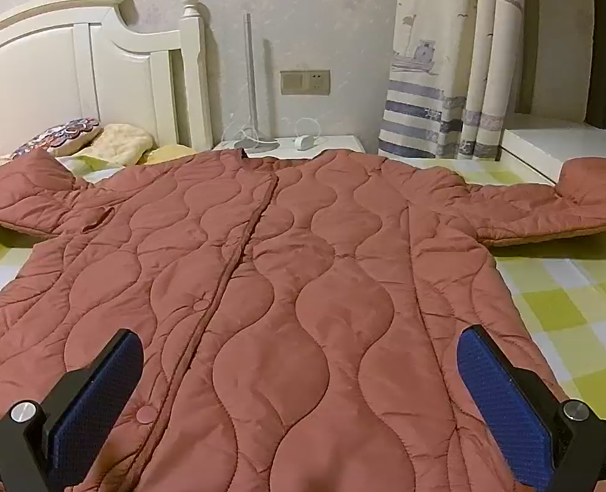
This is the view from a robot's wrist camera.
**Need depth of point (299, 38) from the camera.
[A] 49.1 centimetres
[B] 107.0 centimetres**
[B] 107.0 centimetres

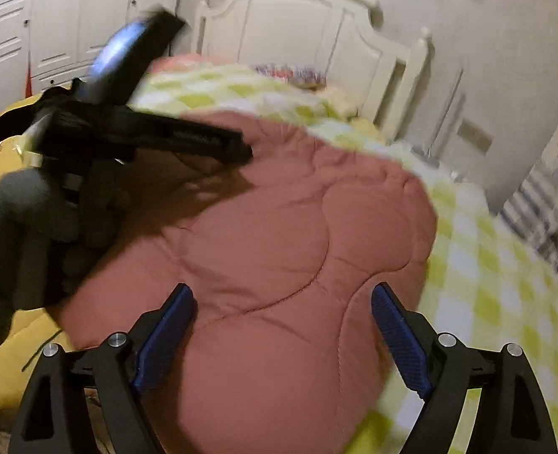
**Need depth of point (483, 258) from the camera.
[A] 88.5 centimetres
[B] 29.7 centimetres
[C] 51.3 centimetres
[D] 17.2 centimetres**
[B] 29.7 centimetres

